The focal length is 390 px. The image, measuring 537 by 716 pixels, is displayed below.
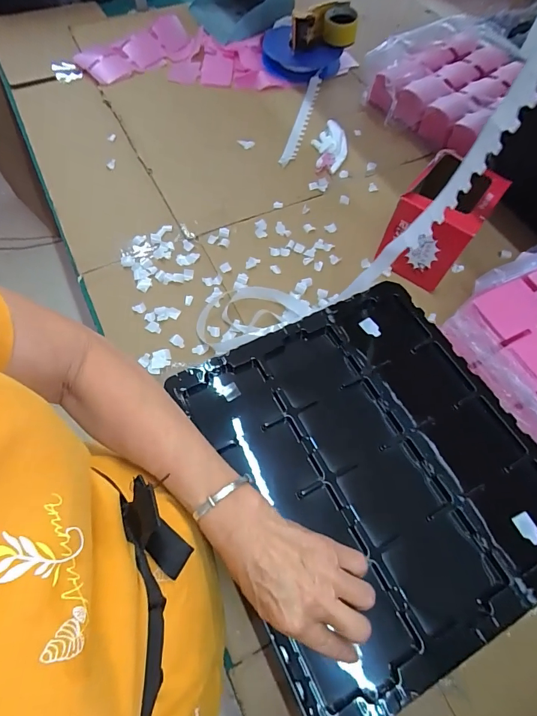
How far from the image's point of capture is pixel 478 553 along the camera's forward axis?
1.239 feet

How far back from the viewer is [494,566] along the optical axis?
37.3 cm

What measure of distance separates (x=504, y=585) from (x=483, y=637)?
0.166 feet

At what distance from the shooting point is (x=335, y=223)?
0.758 metres

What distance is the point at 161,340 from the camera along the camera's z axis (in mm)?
636

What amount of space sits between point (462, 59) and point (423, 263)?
0.663m

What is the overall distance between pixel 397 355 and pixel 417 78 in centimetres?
81.7

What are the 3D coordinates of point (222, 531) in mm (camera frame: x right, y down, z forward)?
(-38, 144, 321)

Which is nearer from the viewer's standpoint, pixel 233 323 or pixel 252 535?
pixel 252 535

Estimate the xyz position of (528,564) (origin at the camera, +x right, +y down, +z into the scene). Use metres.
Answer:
(0.253, 0.201, 0.374)

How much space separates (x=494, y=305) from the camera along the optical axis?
0.567 meters

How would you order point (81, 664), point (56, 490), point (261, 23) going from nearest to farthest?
point (81, 664)
point (56, 490)
point (261, 23)

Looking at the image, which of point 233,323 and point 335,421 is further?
point 233,323

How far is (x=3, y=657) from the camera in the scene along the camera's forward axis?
0.144 meters

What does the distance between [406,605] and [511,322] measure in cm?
40.7

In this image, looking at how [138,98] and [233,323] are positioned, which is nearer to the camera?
[233,323]

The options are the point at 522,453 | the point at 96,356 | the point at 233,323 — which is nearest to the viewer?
the point at 96,356

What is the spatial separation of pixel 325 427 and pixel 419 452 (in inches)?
4.20

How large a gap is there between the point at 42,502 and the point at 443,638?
36.0cm

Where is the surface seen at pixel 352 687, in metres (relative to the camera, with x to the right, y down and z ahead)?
(0.073, 0.284, 0.333)

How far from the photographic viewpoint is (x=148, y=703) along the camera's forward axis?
247 mm

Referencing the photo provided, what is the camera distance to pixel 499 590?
0.363 metres

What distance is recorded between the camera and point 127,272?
682 millimetres
